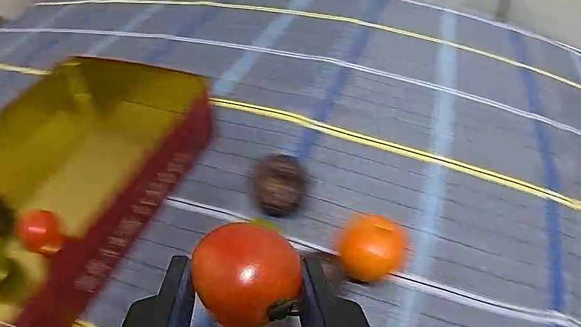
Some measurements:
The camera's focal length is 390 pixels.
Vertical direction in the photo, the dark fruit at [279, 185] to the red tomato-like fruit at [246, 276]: down.
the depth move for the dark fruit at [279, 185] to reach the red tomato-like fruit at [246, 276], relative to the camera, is closer
